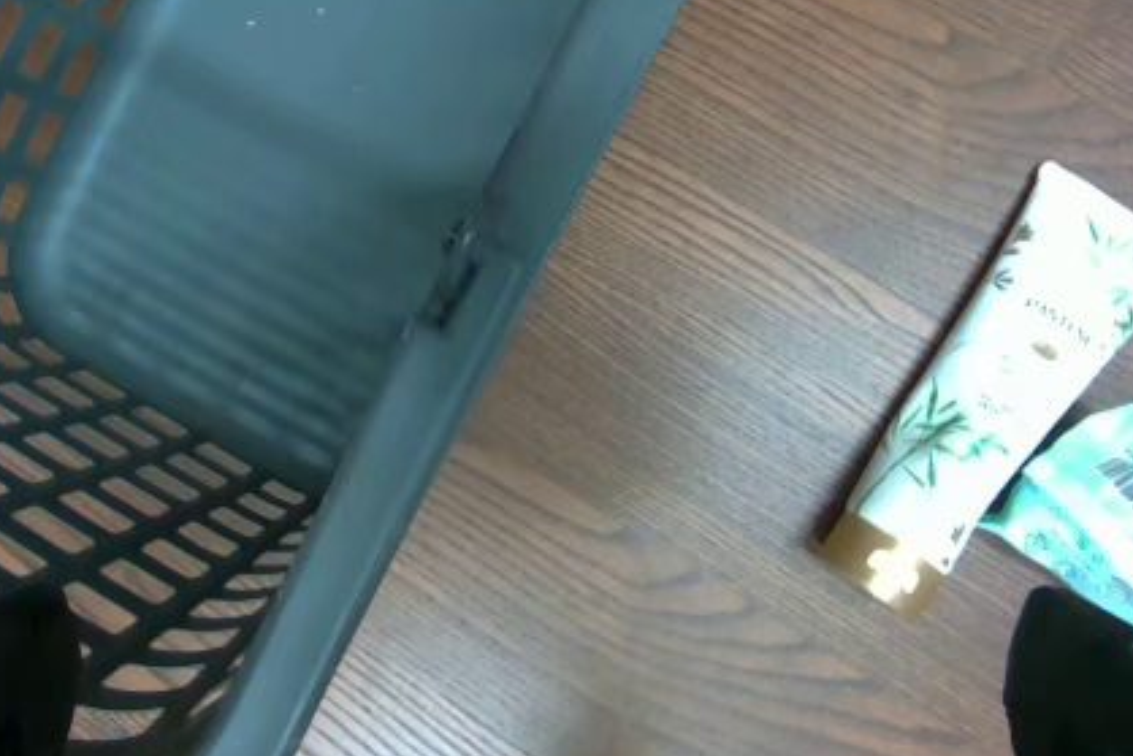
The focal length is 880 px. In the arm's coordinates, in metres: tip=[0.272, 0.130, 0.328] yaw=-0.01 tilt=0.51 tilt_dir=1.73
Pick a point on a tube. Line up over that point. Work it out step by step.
Tube: pixel (1088, 266)
Going straight down, the gripper lands at: (593, 429)
Offset right in the picture ≈ 0.220 m
Offset up in the picture ≈ 0.077 m
Picture right, in the arm's axes = (cos(yaw), sin(yaw)) = (cos(-0.01), sin(-0.01)) = (1.000, -0.010)
Picture up, in the arm's axes = (-sin(yaw), cos(yaw)) = (0.010, 1.000)
Move = offset right × picture right + offset up × picture up = 0.220 × (1.000, -0.010) + 0.077 × (0.010, 1.000) = (0.221, 0.075) m
Target = tip + move = (0.272, 0.130) + (0.221, 0.075) = (0.493, 0.205) m
Length of the move = √(0.221² + 0.075²) = 0.233 m
Lined up to begin with (within 0.02 m)? 0.233 ≥ 0.02, so no
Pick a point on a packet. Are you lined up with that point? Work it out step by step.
Packet: pixel (1096, 516)
Going straight down, the gripper lands at: (593, 429)
Offset right in the picture ≈ 0.218 m
Offset up in the picture ≈ -0.032 m
Picture right, in the arm's axes = (cos(yaw), sin(yaw)) = (cos(-0.01), sin(-0.01)) = (1.000, -0.010)
Picture up, in the arm's axes = (-sin(yaw), cos(yaw)) = (0.010, 1.000)
Move = offset right × picture right + offset up × picture up = 0.218 × (1.000, -0.010) + (-0.032) × (0.010, 1.000) = (0.218, -0.034) m
Target = tip + move = (0.272, 0.130) + (0.218, -0.034) = (0.490, 0.096) m
Length of the move = √(0.218² + (-0.034)²) = 0.221 m
Lined up (within 0.02 m)? 0.221 ≥ 0.02, so no
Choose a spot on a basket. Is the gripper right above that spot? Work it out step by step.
Basket: pixel (142, 104)
Going straight down, the gripper lands at: (593, 429)
Offset right in the picture ≈ -0.240 m
Offset up in the picture ≈ 0.167 m
Picture right, in the arm's axes = (cos(yaw), sin(yaw)) = (cos(-0.01), sin(-0.01)) = (1.000, -0.010)
Picture up, in the arm's axes = (-sin(yaw), cos(yaw)) = (0.010, 1.000)
Move = offset right × picture right + offset up × picture up = -0.240 × (1.000, -0.010) + 0.167 × (0.010, 1.000) = (-0.238, 0.169) m
Target = tip + move = (0.272, 0.130) + (-0.238, 0.169) = (0.034, 0.299) m
Length of the move = √((-0.238)² + 0.169²) = 0.292 m
Lined up (within 0.02 m)? 0.292 ≥ 0.02, so no
